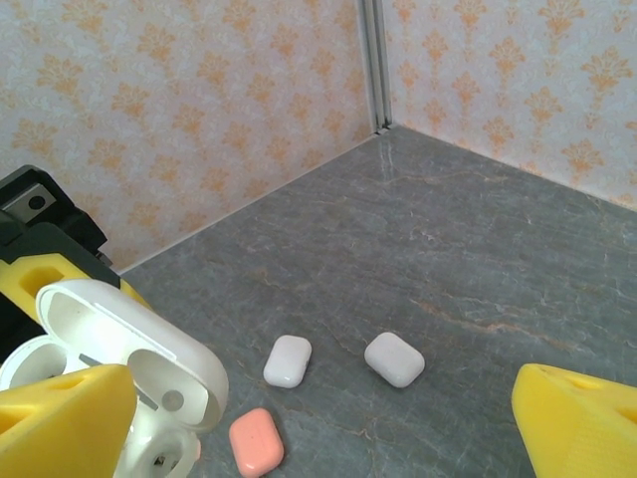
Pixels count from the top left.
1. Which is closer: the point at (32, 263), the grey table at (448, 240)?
Should be the point at (32, 263).
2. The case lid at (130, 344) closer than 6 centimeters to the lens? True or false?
False
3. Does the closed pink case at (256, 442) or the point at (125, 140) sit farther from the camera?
Looks like the point at (125, 140).
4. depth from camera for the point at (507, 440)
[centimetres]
Its depth is about 34.0 centimeters.
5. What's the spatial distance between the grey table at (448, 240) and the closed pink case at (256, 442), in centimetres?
It's about 35.1 centimeters.
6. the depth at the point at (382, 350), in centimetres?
41.1 centimeters.
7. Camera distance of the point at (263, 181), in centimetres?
Close to 80.8 centimeters.
